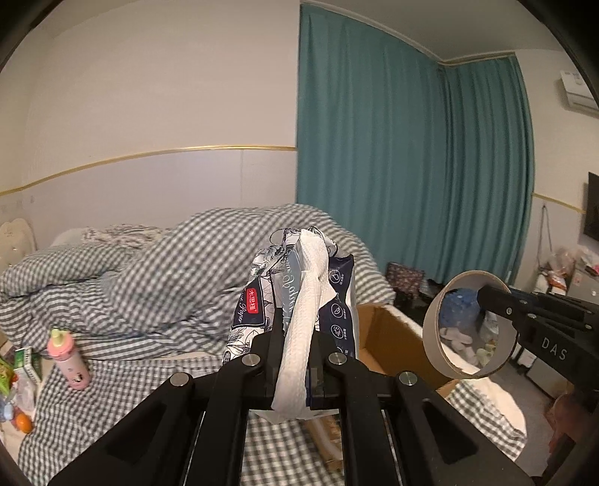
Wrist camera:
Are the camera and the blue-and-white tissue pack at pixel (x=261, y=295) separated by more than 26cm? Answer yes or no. no
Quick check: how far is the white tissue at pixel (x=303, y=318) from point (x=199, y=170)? about 128.9cm
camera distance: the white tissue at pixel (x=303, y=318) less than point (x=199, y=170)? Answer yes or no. yes
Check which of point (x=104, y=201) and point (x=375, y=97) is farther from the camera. point (x=375, y=97)
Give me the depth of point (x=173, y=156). about 108.8cm
